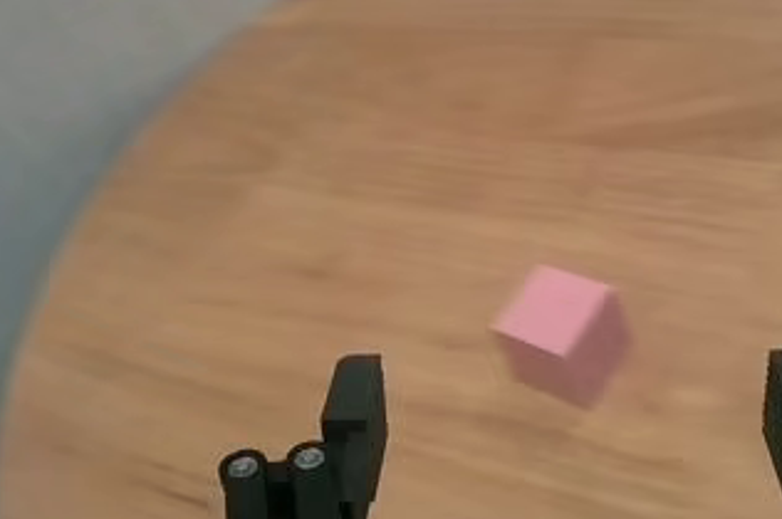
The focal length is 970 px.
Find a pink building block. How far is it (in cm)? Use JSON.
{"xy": [560, 329], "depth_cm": 31.1}
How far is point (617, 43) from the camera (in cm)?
47.3
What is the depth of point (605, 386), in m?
0.326
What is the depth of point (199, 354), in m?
0.394
